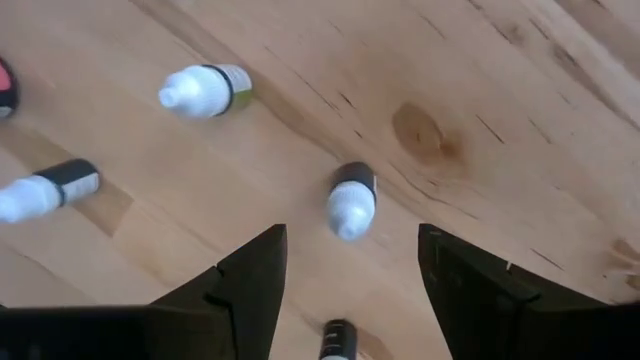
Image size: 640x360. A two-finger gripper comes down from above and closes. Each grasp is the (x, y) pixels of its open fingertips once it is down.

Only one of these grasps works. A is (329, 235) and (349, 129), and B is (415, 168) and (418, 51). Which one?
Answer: A

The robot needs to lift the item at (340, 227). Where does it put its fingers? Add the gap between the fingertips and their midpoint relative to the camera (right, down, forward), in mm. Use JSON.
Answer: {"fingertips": [[338, 240], [345, 127]], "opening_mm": 50, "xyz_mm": [7, 3, 134]}

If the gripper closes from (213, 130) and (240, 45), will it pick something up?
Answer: Yes

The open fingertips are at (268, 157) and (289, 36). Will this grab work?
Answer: No

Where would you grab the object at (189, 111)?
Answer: [[207, 33], [235, 140]]

